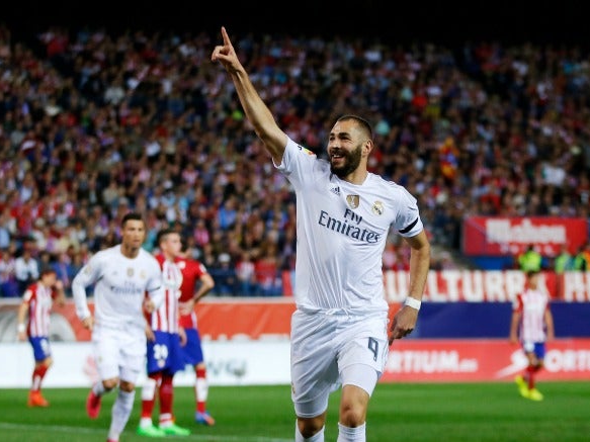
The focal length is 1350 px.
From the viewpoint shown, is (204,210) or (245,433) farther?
(204,210)

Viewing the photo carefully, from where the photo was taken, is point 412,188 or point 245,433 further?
point 412,188

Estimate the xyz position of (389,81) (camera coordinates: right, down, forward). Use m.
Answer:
(2.79, -4.13, 39.98)

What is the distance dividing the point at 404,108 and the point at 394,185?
98.6ft

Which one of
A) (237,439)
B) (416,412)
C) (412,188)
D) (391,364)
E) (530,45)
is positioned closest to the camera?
(237,439)

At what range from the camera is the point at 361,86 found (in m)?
39.1

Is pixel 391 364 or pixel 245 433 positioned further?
pixel 391 364

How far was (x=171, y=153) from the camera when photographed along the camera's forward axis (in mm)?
32816

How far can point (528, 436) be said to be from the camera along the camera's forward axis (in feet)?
49.5

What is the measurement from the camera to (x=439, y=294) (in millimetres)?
30439

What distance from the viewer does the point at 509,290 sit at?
30897 millimetres

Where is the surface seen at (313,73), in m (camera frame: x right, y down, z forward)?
(0.53, -4.28, 39.05)

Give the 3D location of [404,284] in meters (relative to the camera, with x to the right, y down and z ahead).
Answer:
(2.41, 1.40, 29.76)

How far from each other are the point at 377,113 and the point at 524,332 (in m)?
16.0

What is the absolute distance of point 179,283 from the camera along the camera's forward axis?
1610 centimetres

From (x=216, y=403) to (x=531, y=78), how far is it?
24.7 meters

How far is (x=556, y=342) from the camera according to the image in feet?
92.5

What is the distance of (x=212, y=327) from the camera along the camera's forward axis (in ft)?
83.6

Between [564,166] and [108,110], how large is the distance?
13242 mm

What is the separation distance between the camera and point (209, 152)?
33.5 m

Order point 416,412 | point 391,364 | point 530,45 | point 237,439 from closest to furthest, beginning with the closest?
point 237,439 < point 416,412 < point 391,364 < point 530,45

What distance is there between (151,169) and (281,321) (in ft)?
24.0

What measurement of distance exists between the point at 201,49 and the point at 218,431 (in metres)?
23.7
